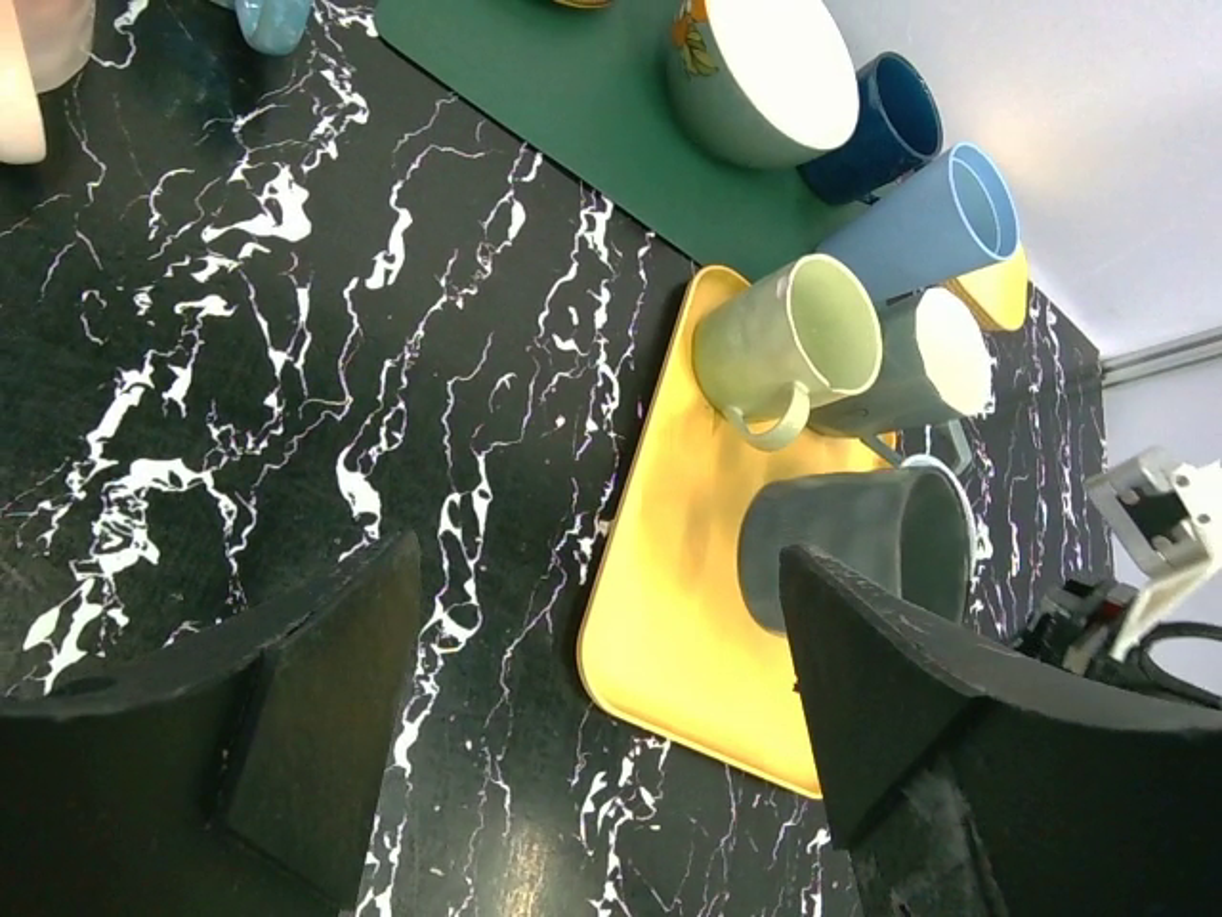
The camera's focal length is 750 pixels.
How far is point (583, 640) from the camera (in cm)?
38.0
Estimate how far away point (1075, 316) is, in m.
0.890
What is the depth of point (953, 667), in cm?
8.5
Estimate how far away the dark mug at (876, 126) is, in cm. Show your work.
Real span ~ 11.6 cm
Opposite edges: (802, 176), (929, 91)
Span in the image = sqrt((929 - 802)**2 + (176 - 91)**2) = 153 px
Depth = focal length * real span / span in the image = 750 * 11.6 / 153 = 56.9 cm
